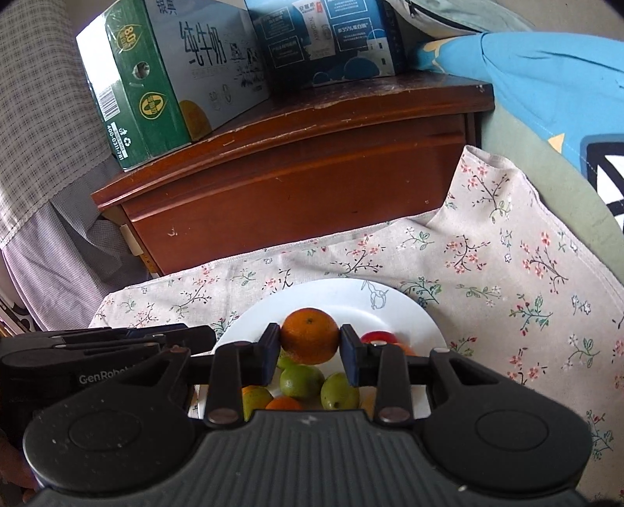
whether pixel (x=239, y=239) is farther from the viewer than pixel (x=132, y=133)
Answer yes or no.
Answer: Yes
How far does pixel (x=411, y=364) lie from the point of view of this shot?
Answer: 3.4 in
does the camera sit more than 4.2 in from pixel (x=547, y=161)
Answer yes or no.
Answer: Yes
